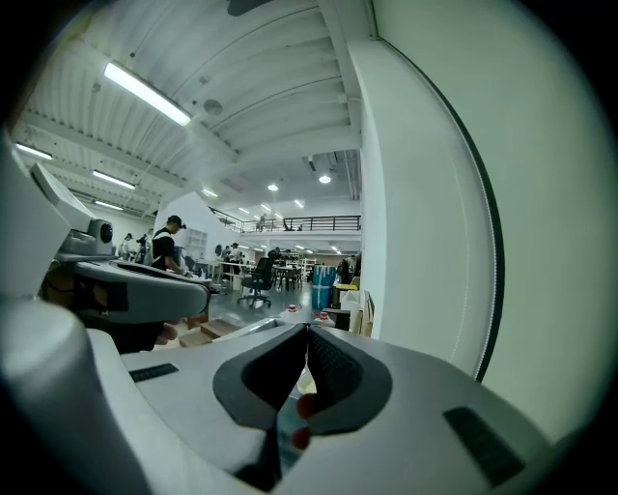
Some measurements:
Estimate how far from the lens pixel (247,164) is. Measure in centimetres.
208.2 cm

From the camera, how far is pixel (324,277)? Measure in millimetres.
2903 mm

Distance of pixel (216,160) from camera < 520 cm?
Yes

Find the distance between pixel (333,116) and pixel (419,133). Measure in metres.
1.841 m

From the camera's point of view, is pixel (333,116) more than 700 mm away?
Yes

